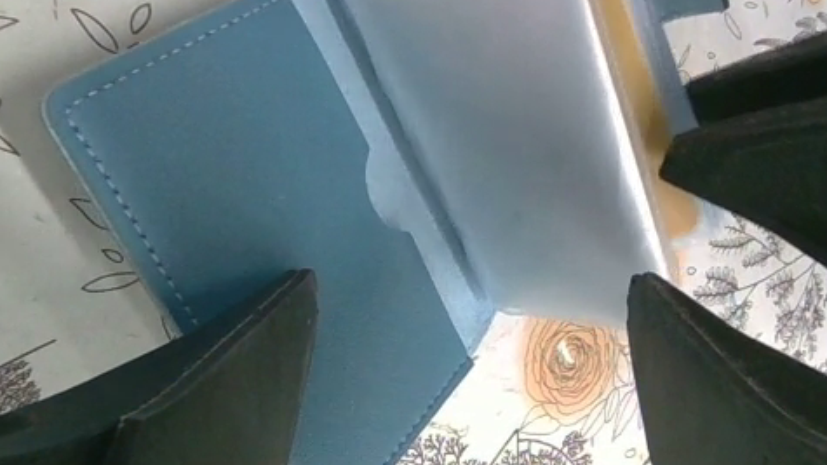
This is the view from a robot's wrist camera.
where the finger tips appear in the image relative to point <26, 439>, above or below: above
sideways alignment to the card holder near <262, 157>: left: 0.040 meters
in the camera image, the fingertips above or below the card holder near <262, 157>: below
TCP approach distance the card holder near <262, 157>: 0.015 meters
